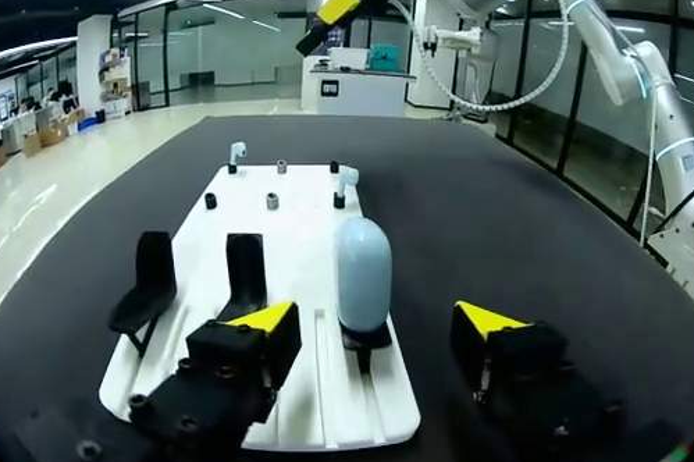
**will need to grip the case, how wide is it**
Side to side, the width of the case is about 20 millimetres.

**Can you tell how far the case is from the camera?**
The picture puts the case at a depth of 105 millimetres.

